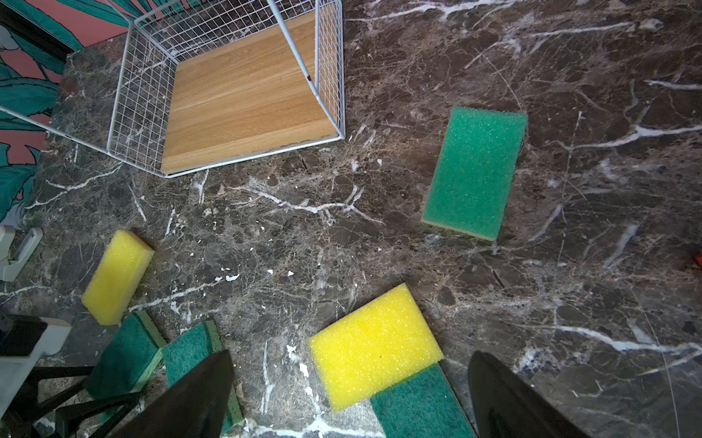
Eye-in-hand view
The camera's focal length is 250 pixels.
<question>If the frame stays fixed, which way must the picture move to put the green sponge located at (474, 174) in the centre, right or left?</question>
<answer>left</answer>
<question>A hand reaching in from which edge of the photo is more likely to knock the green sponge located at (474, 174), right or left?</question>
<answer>right</answer>
